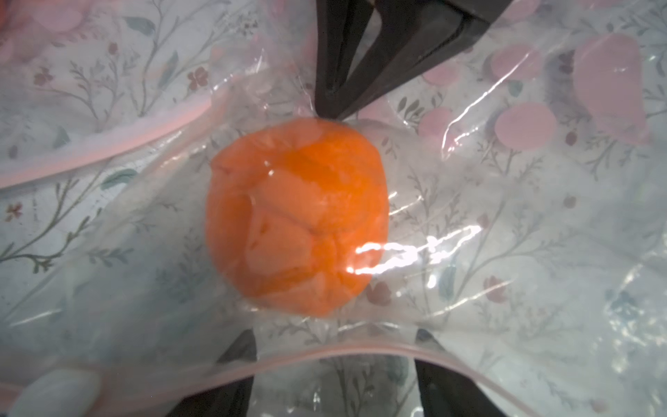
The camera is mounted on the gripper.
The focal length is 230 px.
Give me the range from the camera to the surface at 115,30. (in m)
0.162
what is distance of the surface at 568,396 to the camera
(in m)
0.103
Is the surface at 141,347 further away from the camera than the surface at 485,136?
no
How far into the scene is the surface at 55,178, counting from the camera in m?
0.136
depth of the surface at 409,357
(in m)
0.108
Estimate how far from the lens the surface at 469,264 is. (in m)
0.118
